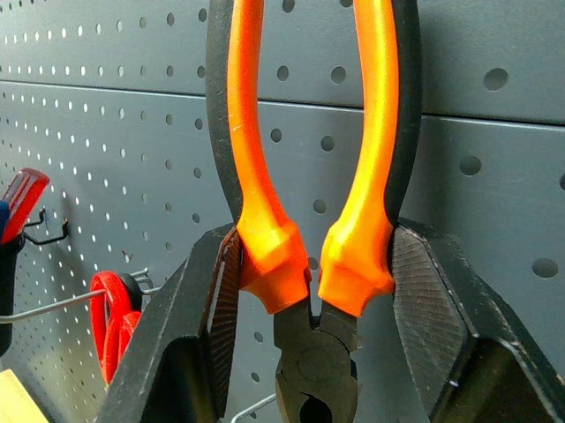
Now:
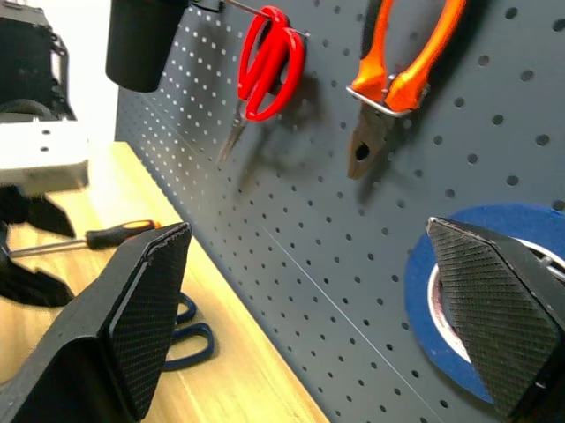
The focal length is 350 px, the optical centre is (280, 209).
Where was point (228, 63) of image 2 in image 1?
hidden
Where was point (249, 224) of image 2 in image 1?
out of view
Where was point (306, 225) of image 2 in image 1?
out of view
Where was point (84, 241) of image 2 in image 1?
out of view
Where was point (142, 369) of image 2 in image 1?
on the gripper
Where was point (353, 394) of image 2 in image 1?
out of view
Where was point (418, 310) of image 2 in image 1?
out of view
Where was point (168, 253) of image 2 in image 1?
on the gripper
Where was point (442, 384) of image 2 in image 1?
out of view
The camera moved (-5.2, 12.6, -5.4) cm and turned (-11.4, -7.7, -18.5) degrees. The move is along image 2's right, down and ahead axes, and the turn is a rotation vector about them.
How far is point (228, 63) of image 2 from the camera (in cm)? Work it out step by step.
Same point in image 1: hidden, so can't triangulate
Estimated depth ≈ 36.7 cm
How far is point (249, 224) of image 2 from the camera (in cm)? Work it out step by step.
Same point in image 1: out of view, so can't triangulate
Estimated depth ≈ 37.8 cm
